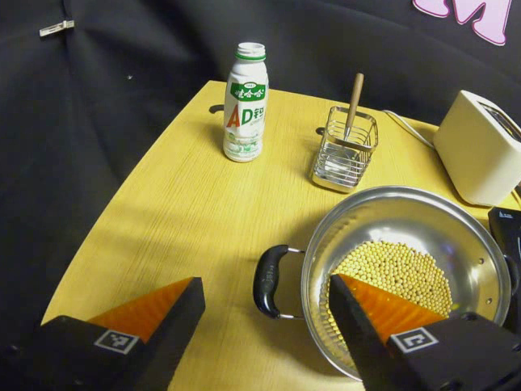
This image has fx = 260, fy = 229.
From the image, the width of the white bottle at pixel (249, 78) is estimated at 2.3 inches.
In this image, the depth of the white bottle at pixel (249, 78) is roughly 12.7 inches.
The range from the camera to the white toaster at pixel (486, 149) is 13.1 inches.
